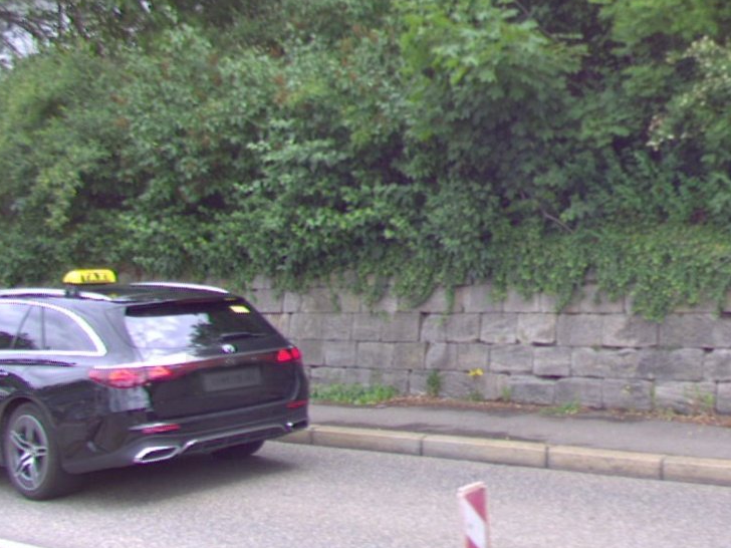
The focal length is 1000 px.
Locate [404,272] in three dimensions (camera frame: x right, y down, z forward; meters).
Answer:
(0.42, -0.02, 10.83)

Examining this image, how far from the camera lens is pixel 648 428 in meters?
8.09

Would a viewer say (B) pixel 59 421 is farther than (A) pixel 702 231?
No

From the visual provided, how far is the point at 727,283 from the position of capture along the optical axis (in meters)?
8.24

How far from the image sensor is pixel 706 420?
815 cm

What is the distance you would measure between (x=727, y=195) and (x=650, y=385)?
5.93 ft

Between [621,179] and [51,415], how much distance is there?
5.11m

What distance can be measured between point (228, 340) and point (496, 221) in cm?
354

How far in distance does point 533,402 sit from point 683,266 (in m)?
2.04

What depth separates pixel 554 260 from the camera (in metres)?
9.52

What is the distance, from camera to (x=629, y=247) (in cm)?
896

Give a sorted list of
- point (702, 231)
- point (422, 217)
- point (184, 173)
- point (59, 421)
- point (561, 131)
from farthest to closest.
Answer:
point (184, 173) → point (422, 217) → point (561, 131) → point (702, 231) → point (59, 421)

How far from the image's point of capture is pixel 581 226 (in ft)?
30.7

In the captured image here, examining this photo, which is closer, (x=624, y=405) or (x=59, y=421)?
(x=59, y=421)

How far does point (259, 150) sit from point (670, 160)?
4.51 m

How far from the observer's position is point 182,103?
13390 mm

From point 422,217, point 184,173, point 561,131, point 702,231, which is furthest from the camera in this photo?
point 184,173

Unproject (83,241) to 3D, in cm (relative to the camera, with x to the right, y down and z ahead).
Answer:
(-360, -42, 1434)

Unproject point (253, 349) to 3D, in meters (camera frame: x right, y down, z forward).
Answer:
(-0.76, 0.52, 7.44)

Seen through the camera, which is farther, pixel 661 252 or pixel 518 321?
pixel 518 321

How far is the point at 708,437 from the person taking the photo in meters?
7.42

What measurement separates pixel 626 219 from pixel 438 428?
2.54 meters

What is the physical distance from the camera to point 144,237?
13330mm
